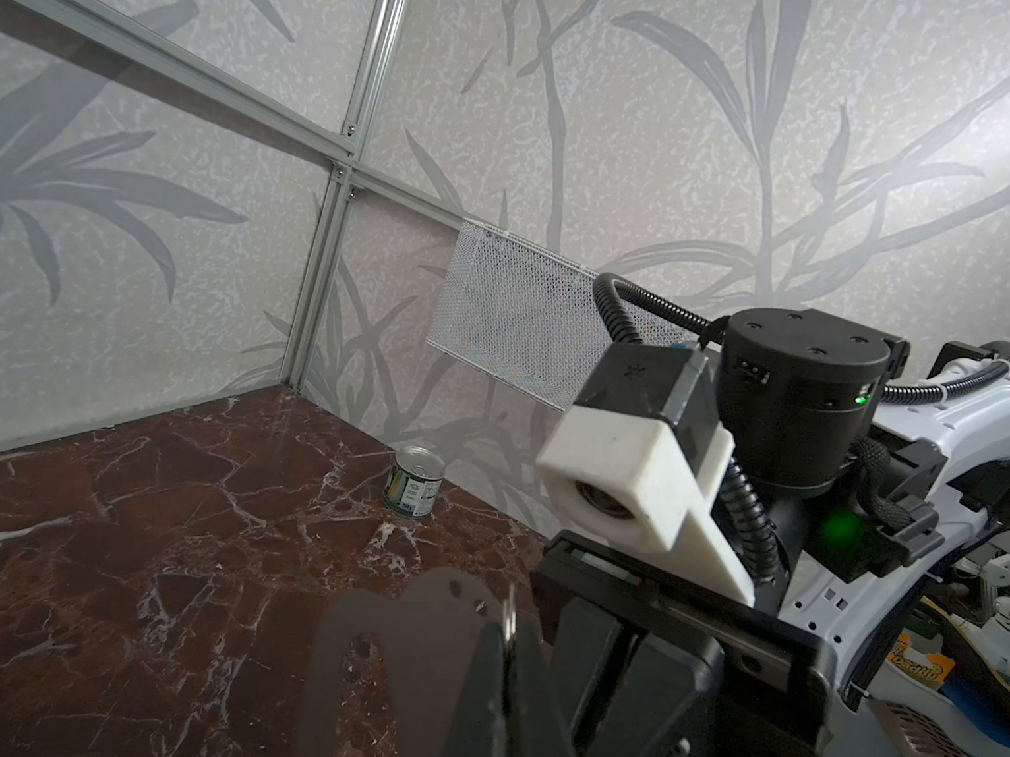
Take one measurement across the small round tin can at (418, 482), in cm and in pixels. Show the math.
Physical span ≈ 6.9 cm
Opposite edges: (389, 472), (438, 490)
Span in the image = sqrt((438 - 389)^2 + (490 - 472)^2) = 52 px
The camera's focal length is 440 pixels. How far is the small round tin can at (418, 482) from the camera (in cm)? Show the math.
Distance = focal length * physical span / span in the image = 440 * 6.9 / 52 = 58.4 cm
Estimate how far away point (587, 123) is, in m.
0.662
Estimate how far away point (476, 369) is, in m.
0.706
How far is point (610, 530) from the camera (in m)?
0.112
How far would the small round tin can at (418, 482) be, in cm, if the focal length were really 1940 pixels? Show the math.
Distance = focal length * physical span / span in the image = 1940 * 6.9 / 52 = 257.4 cm
